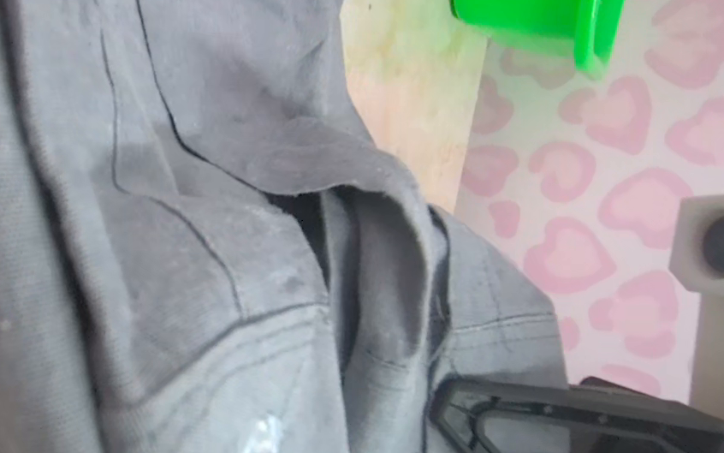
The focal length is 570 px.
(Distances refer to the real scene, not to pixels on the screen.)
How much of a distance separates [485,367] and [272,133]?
10.2 centimetres

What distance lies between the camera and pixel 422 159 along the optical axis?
0.51 meters

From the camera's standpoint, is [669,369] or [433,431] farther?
[669,369]

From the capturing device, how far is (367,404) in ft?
0.59

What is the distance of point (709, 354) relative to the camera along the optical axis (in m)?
0.25

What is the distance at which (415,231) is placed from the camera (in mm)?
180

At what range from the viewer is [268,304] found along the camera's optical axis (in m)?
0.11

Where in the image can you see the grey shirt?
(121, 114)

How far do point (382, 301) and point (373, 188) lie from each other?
0.108 ft

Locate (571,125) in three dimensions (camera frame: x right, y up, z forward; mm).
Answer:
(197, 93, 699)

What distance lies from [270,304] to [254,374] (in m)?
0.01

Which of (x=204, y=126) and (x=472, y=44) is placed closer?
(x=204, y=126)

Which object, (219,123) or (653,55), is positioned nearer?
(219,123)

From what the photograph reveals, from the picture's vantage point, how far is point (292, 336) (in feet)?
0.37

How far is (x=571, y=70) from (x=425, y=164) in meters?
0.25

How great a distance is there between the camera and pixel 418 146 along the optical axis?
0.50 m

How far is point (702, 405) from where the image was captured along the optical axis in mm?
248

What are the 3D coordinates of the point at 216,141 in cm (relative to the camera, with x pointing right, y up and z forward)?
(-4.4, 2.5, 17.6)
